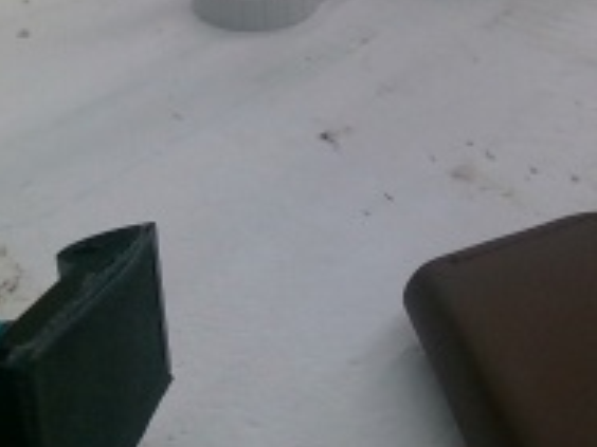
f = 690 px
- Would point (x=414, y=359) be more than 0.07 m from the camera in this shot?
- Yes.
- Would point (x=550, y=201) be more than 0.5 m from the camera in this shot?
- No.
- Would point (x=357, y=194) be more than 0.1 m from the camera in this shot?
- Yes.
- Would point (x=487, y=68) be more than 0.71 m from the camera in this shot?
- No.
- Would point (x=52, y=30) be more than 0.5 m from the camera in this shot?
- No.
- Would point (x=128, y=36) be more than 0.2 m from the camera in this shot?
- Yes.
